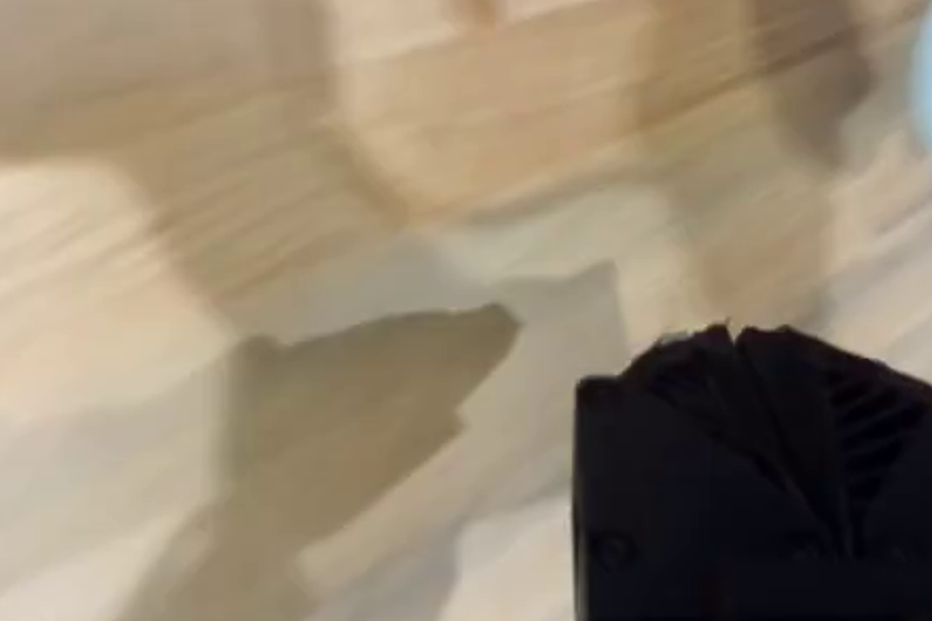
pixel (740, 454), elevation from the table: 128 millimetres
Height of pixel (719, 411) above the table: 118 millimetres
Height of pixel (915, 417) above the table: 138 millimetres
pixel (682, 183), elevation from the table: 0 millimetres
